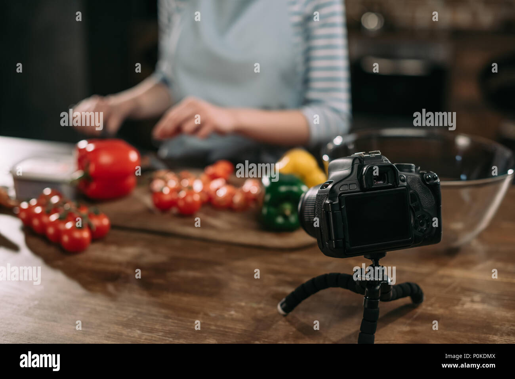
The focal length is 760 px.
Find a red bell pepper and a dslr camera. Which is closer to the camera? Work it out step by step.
Red bell pepper: at (107, 168), depth ≈ 115.6 cm
Dslr camera: at (372, 206), depth ≈ 75.9 cm
Depths: 75.9 < 115.6
Closer: dslr camera
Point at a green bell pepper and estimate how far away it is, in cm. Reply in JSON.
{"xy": [281, 202], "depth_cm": 105.9}
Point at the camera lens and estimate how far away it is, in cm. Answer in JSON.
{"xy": [308, 210], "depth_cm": 82.6}
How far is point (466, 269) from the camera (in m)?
0.945
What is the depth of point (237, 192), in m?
1.136
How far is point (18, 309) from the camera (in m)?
0.864
